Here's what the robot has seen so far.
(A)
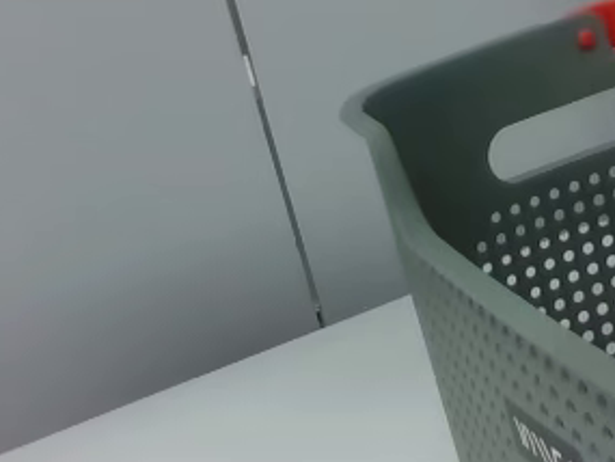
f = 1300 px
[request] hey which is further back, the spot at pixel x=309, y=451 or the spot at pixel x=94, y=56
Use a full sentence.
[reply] Depth comparison of the spot at pixel x=309, y=451 and the spot at pixel x=94, y=56: the farther is the spot at pixel x=94, y=56.
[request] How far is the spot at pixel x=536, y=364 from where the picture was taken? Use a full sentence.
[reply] Measured from the camera, the spot at pixel x=536, y=364 is 404 mm away.
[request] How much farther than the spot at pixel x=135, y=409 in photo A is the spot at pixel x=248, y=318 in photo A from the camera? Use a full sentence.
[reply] Subtracting the depth of the spot at pixel x=135, y=409 in photo A from that of the spot at pixel x=248, y=318 in photo A gives 127 mm.
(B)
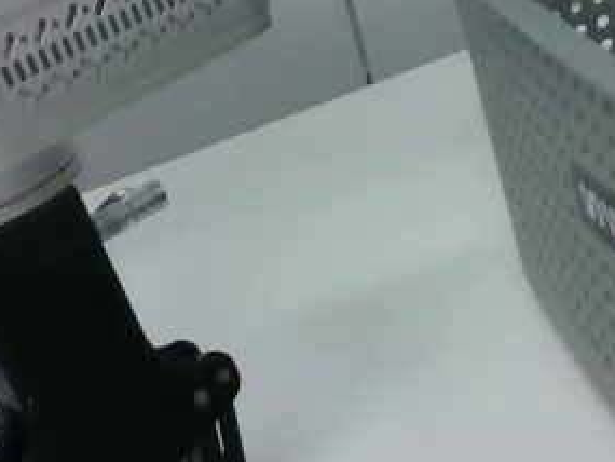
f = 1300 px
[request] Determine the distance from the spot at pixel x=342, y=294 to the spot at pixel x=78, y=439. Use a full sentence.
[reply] The vector from the spot at pixel x=342, y=294 to the spot at pixel x=78, y=439 has a length of 223 mm.
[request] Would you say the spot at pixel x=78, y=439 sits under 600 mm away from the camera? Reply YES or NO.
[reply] YES
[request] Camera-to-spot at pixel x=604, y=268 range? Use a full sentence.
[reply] The depth at the spot at pixel x=604, y=268 is 395 mm.
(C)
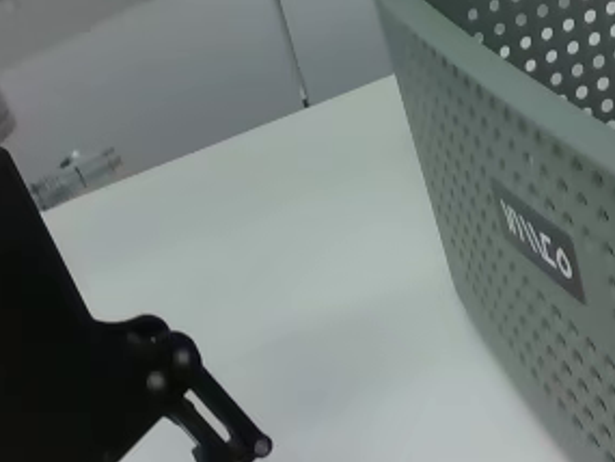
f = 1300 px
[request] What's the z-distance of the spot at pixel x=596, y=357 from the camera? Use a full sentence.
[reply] The spot at pixel x=596, y=357 sits 367 mm from the camera.
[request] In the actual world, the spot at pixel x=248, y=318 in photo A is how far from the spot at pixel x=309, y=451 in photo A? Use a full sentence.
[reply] The segment joining the spot at pixel x=248, y=318 in photo A and the spot at pixel x=309, y=451 in photo A has a length of 242 mm.
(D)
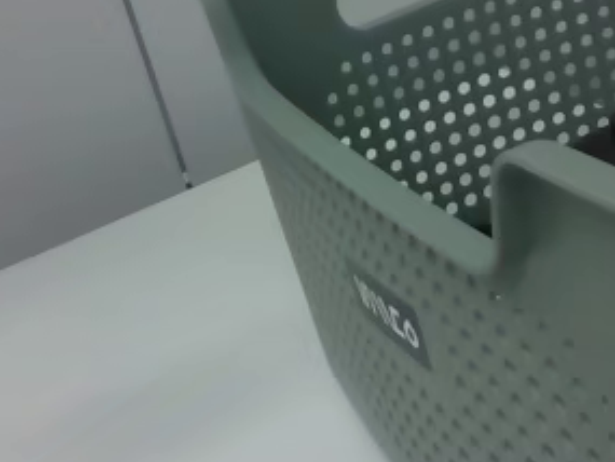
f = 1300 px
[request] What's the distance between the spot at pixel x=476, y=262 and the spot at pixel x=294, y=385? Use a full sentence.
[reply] The real-world distance between the spot at pixel x=476, y=262 and the spot at pixel x=294, y=385 is approximately 274 mm.
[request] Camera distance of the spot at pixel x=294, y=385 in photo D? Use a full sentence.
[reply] The z-distance from the camera to the spot at pixel x=294, y=385 in photo D is 566 mm.
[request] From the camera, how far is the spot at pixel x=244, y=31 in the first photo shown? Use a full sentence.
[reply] Measured from the camera, the spot at pixel x=244, y=31 in the first photo shown is 845 mm away.
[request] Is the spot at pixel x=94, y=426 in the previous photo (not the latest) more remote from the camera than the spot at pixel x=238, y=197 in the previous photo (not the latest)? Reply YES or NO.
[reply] NO
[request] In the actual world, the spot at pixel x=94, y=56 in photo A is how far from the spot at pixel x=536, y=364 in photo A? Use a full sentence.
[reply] Going straight from the spot at pixel x=94, y=56 in photo A to the spot at pixel x=536, y=364 in photo A covers 500 mm.
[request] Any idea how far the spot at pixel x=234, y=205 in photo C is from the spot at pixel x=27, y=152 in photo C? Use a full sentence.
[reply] The distance separating the spot at pixel x=234, y=205 in photo C and the spot at pixel x=27, y=152 in photo C is roughly 223 mm.
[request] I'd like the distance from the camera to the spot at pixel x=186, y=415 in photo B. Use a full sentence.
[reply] The spot at pixel x=186, y=415 in photo B lies at roughly 385 mm from the camera.
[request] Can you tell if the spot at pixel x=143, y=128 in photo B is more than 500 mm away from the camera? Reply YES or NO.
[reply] YES
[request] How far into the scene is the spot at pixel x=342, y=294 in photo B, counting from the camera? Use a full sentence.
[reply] The distance from the camera to the spot at pixel x=342, y=294 in photo B is 573 mm.
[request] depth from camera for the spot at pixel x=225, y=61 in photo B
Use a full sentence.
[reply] The photo places the spot at pixel x=225, y=61 in photo B at a depth of 837 mm.
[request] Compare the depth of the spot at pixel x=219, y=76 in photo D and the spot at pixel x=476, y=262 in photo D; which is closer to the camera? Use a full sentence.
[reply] Between the spot at pixel x=219, y=76 in photo D and the spot at pixel x=476, y=262 in photo D, the lens is nearest to the spot at pixel x=476, y=262 in photo D.
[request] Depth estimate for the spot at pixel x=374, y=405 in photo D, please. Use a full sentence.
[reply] The spot at pixel x=374, y=405 in photo D sits 472 mm from the camera.
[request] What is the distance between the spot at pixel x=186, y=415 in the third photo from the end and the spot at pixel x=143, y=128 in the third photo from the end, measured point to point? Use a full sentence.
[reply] The spot at pixel x=143, y=128 in the third photo from the end lies at a distance from the spot at pixel x=186, y=415 in the third photo from the end of about 485 mm.
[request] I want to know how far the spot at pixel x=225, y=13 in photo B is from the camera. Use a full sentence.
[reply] The spot at pixel x=225, y=13 in photo B lies at roughly 342 mm from the camera.
